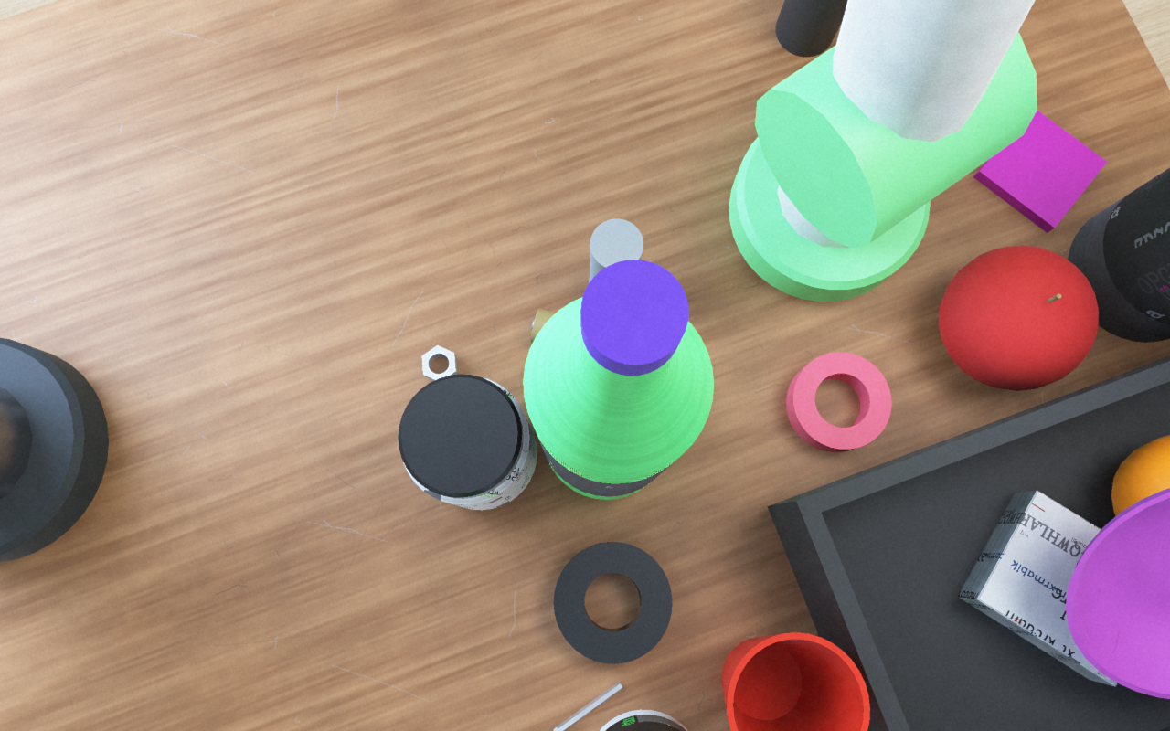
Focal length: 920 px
Quick one: depth of the nut @ (435, 354)? (in mm) Roughly is fine.
Answer: Looks like 552 millimeters.
If I'm looking through this camera, how far away is the cup @ (793, 686)? (in mm) Roughly is fine.
Answer: About 520 millimeters from the camera.
What's the distance to the tile @ (1041, 172) from the camera position? (in mm) Roughly is fine.
Answer: Looks like 573 millimeters.
What's the distance from my viewpoint to pixel (185, 190)? (in mm) Roughly is fine.
Answer: The camera is 579 millimeters from pixel (185, 190).
pixel (538, 32) vs pixel (852, 59), which is further away
Answer: Pixel (538, 32) is the more distant one.
Can you estimate how far the tile @ (1041, 172) is from the nut @ (435, 354)? (in mm) Roughly is fine.
Answer: Roughly 390 millimeters.
